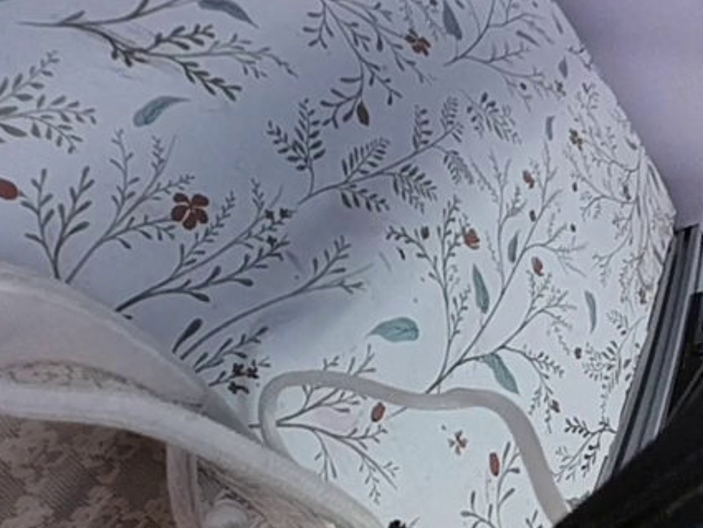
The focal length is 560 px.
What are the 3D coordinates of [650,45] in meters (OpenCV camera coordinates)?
(0.291, -0.215, 0.471)

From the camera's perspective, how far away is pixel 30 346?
0.096m

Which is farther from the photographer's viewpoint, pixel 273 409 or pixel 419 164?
pixel 419 164

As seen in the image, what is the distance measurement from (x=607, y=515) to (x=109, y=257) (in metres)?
0.148

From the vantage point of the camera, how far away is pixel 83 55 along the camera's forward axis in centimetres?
17.3

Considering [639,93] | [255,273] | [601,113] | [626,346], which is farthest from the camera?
[639,93]

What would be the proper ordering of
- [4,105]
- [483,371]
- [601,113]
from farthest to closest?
[601,113]
[483,371]
[4,105]

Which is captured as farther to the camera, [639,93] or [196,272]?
[639,93]

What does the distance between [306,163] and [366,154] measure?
35 millimetres

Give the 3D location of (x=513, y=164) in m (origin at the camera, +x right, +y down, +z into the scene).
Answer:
(0.095, -0.059, 0.320)

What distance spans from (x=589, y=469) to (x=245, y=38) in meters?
0.281

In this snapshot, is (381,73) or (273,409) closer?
(273,409)

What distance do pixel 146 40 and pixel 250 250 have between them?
3.51 inches

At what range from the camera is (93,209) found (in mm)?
163

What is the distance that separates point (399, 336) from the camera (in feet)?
0.736

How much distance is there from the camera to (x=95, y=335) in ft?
0.353

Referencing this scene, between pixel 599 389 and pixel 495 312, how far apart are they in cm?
10.4

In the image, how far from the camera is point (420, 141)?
0.272 m

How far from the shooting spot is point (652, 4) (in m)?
0.448

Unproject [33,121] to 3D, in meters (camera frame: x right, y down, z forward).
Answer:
(-0.101, -0.045, 0.157)

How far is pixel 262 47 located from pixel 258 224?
0.082m

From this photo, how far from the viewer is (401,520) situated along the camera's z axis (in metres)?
0.197

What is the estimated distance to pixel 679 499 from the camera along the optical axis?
76 mm
